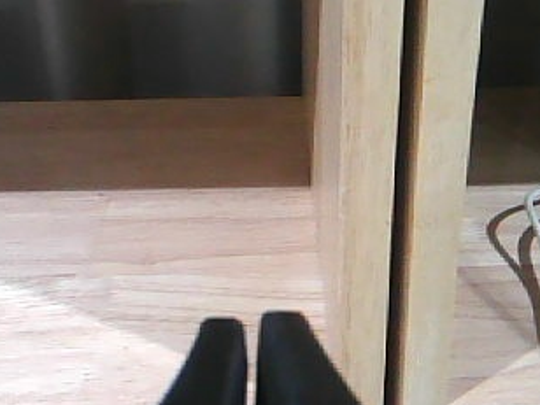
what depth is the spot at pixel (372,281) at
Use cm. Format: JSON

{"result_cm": 30}

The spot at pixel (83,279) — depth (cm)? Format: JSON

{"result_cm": 41}

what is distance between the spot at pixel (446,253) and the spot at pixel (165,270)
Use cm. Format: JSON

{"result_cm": 16}

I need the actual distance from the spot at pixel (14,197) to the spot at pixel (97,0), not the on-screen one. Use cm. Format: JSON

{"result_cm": 21}

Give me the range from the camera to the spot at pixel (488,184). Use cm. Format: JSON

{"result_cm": 49}

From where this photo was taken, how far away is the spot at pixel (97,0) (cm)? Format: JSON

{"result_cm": 63}

